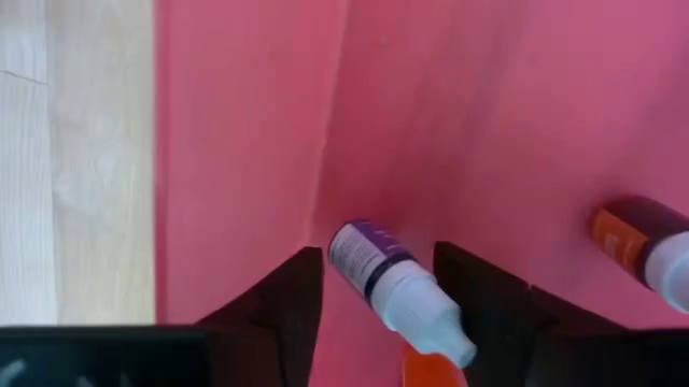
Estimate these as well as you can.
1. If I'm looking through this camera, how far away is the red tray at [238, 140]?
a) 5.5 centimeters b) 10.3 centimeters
b) 10.3 centimeters
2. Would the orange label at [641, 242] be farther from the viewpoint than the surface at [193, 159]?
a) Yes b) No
b) No
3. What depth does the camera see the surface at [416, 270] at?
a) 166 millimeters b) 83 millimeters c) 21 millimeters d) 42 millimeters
b) 83 millimeters
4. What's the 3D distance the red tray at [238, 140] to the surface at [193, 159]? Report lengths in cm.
1.6 centimeters
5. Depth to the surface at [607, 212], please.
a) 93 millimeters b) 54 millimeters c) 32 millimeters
a) 93 millimeters
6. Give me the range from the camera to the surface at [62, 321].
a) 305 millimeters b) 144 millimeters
b) 144 millimeters
